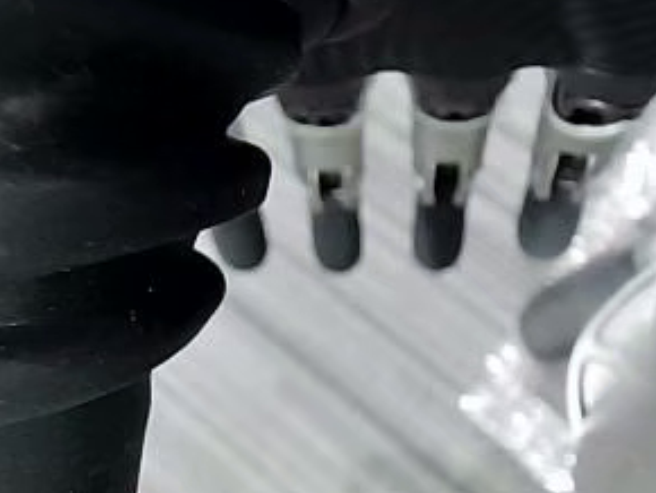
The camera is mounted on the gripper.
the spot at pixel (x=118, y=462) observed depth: 7.6 cm
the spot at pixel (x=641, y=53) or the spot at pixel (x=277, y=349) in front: the spot at pixel (x=641, y=53)
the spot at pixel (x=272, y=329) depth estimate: 61.8 cm
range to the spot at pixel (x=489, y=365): 57.2 cm
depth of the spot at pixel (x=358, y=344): 59.9 cm
